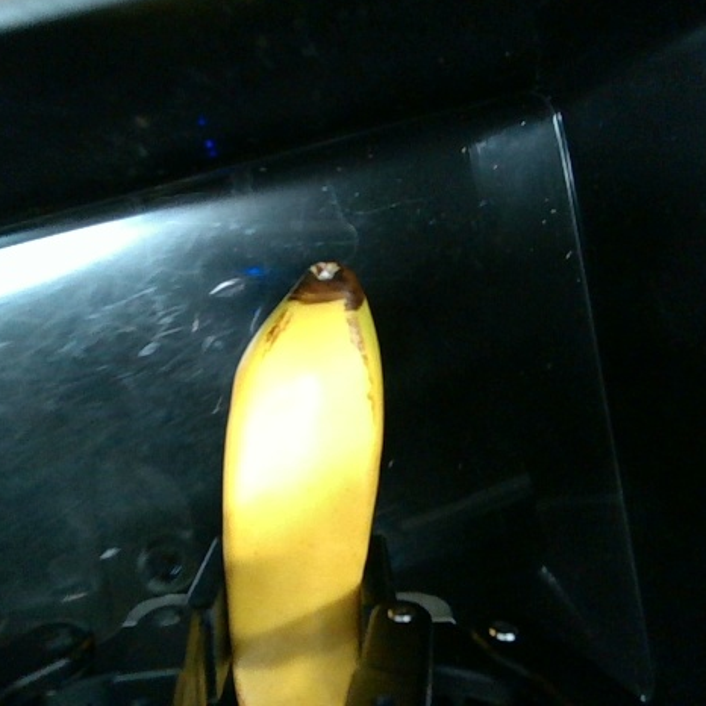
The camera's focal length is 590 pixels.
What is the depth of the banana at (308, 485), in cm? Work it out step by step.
Physical span ≈ 3.4 cm
Opposite edges: (225, 478), (376, 492)
Span in the image = √((376 - 225)² + (492 - 478)²) = 152 px
Distance from the camera = focal length · physical span / span in the image = 590 · 3.4 / 152 = 13.2 cm
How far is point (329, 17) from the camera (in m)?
0.098
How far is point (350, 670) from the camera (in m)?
0.140
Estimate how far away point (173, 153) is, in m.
0.142
